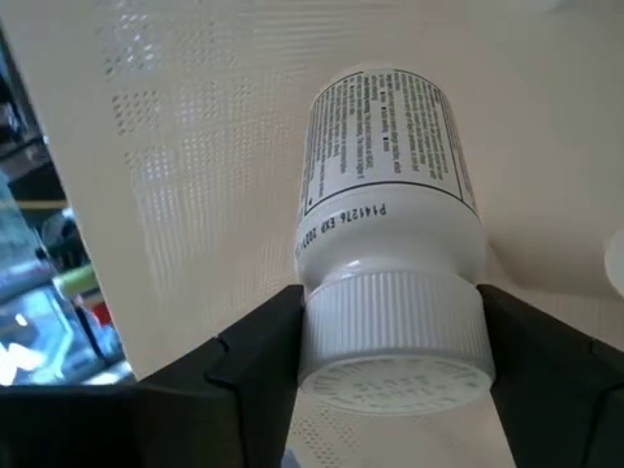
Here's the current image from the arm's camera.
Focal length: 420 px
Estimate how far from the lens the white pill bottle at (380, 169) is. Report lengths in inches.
approximately 3.8 inches

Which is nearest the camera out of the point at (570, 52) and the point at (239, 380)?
the point at (239, 380)

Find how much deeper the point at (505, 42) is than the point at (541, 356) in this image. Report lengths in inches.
approximately 5.9 inches

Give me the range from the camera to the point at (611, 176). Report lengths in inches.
approximately 8.3 inches

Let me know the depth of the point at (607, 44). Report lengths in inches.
approximately 7.5 inches

